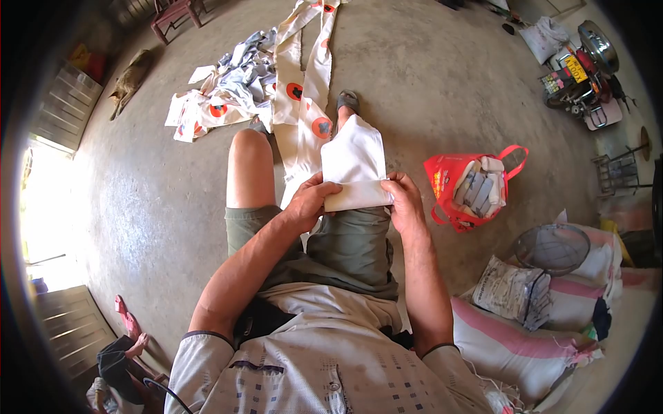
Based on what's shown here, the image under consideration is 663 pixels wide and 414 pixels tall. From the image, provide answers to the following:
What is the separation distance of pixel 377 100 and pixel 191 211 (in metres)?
1.012

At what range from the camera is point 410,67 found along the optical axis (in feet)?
3.167

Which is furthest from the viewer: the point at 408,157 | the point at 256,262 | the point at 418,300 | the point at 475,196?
the point at 408,157

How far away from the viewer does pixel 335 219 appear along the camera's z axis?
1.448ft

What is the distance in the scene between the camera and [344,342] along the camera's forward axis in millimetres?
276

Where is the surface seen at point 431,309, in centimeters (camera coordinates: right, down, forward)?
(16.3, 19.0, 35.1)

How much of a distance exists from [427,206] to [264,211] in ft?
2.420

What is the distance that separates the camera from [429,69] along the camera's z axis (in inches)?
38.73

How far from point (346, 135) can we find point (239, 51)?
889 millimetres

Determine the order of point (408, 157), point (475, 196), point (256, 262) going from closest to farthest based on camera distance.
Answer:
point (256, 262)
point (475, 196)
point (408, 157)

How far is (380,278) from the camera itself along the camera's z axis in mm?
429

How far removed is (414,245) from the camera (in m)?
0.392

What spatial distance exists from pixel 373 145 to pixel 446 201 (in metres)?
0.440

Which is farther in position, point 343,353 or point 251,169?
point 251,169

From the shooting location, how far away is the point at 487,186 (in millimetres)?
690

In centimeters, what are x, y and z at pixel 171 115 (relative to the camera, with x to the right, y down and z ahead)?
(-91.1, -49.0, 73.6)

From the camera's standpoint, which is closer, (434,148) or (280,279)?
(280,279)

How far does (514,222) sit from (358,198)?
118.3 centimetres

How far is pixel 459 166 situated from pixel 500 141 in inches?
26.91

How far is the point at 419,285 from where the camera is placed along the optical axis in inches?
14.91

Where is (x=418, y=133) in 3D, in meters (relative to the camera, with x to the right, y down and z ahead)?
(0.341, -0.365, 0.923)

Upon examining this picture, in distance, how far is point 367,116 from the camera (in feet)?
2.947

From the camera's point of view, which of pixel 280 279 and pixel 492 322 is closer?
pixel 280 279
